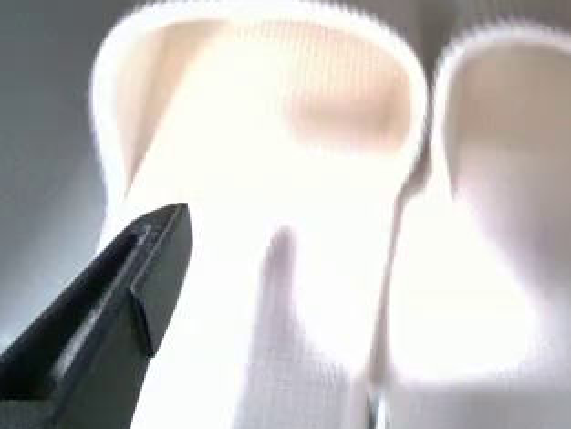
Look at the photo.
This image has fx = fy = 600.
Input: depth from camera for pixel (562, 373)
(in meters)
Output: approximately 0.144m
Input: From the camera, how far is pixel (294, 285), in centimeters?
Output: approximately 16.6cm
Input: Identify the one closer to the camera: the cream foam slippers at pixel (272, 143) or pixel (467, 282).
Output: pixel (467, 282)
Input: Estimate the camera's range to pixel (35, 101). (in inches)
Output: approximately 8.3in
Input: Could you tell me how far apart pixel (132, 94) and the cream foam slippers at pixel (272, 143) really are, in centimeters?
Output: approximately 4.2cm
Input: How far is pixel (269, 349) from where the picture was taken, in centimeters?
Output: approximately 15.5cm
